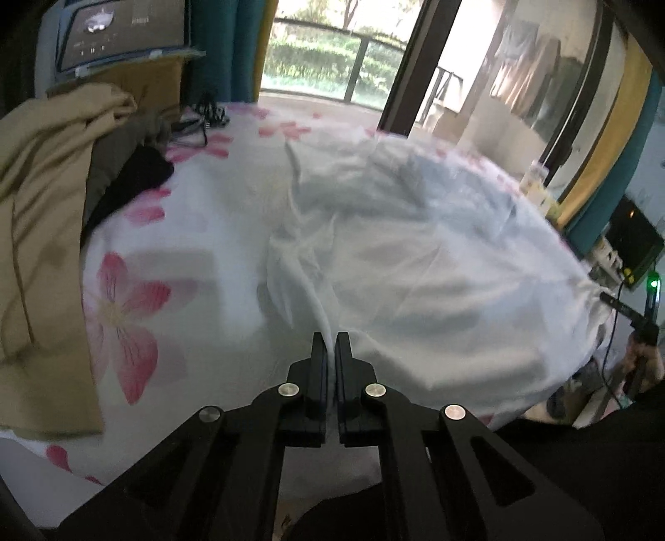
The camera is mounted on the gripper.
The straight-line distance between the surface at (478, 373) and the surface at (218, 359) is 16.6 cm.
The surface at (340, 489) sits 10.4 cm from the camera.
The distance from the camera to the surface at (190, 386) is 12.0 cm.
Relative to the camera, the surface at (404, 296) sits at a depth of 20.7 cm.
